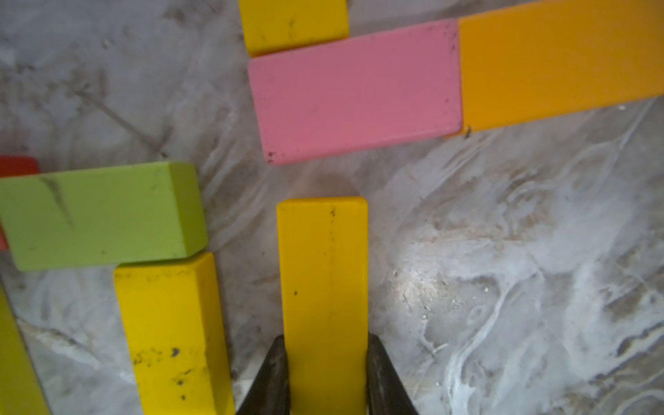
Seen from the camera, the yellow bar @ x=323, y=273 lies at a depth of 7.6 cm.
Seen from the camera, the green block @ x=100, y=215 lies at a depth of 7.6 cm.
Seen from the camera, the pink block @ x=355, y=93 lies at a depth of 6.8 cm.
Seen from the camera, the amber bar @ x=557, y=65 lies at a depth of 6.7 cm.
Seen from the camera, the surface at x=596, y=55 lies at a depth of 6.6 cm.
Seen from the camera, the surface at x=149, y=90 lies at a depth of 8.3 cm.
